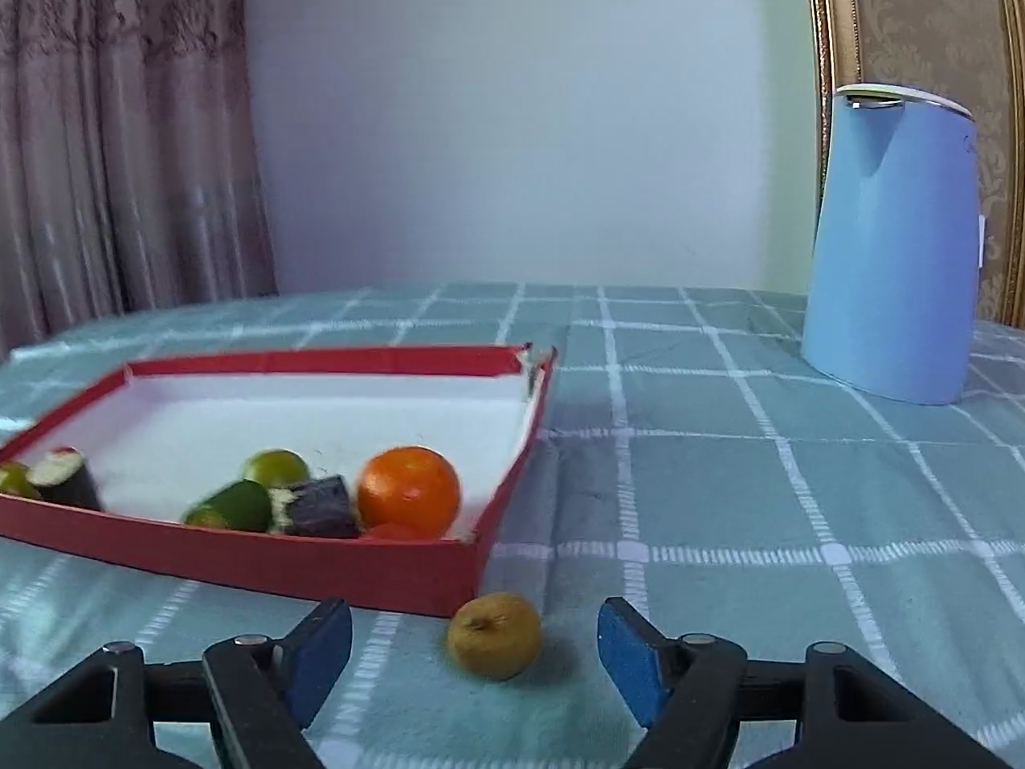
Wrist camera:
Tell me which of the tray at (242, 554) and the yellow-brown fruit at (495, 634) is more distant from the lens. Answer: the tray
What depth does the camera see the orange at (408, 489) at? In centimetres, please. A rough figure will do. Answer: 23 centimetres
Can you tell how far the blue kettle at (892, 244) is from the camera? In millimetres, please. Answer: 325 millimetres
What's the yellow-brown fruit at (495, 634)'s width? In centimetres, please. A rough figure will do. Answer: 3 centimetres
